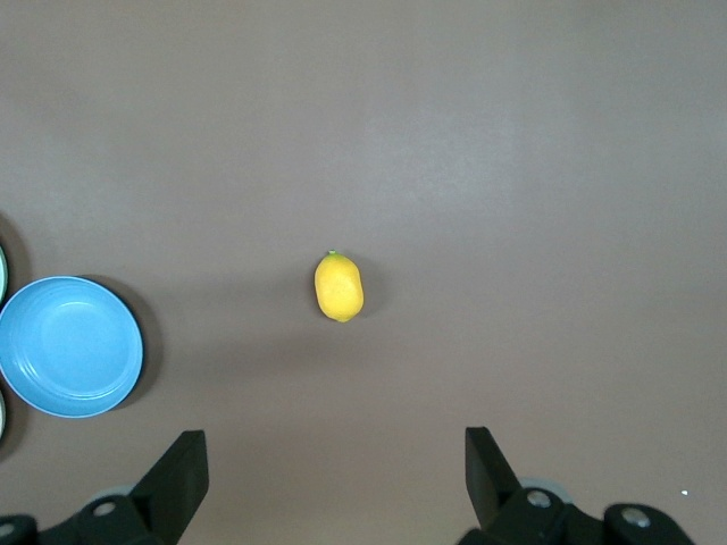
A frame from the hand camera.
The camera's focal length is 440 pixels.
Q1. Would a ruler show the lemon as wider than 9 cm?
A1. No.

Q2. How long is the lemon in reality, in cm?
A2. 9.2

